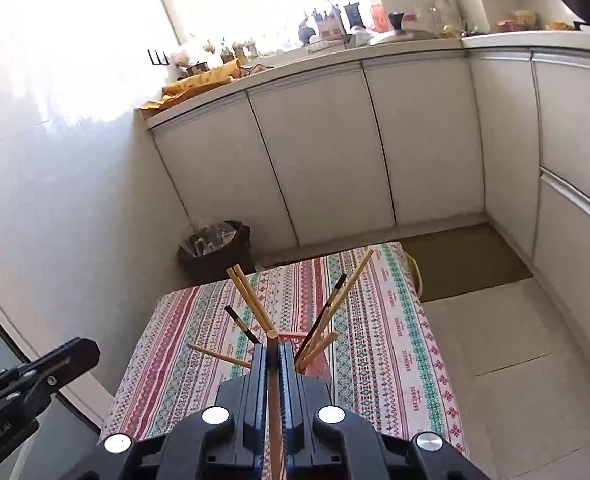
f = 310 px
Question: Hey, which is nearer the camera, the spot at [360, 371] or the spot at [178, 118]?
Answer: The spot at [360, 371].

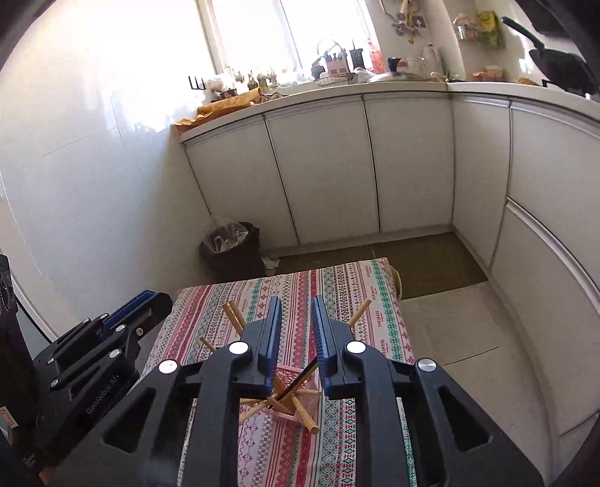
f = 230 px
Question: Hey, which is nearer the camera, the spot at [305, 209] or the spot at [386, 168]?
Answer: The spot at [386, 168].

